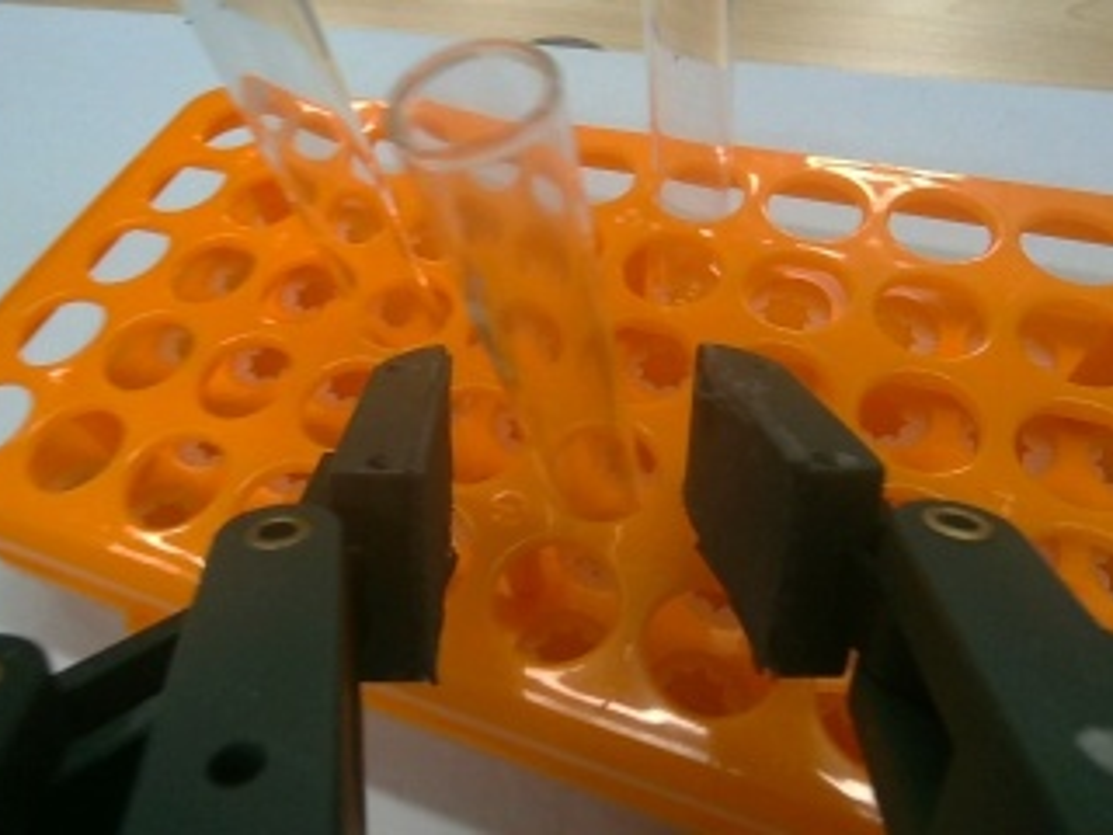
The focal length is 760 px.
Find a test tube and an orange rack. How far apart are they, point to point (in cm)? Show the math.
Test tube: pixel (690, 57), depth: about 12.7 cm
Orange rack: pixel (130, 408), depth: about 13.7 cm
Difference across the image: about 11.6 cm
Depth difference = 13.7 - 12.7 = 1.0 cm
Distance = sqrt(difference across the image^2 + depth difference^2) = sqrt(11.6^2 + 1.0^2) = 11.6 cm
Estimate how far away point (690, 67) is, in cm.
12.9
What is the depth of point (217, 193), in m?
0.170
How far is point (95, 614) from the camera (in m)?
0.167
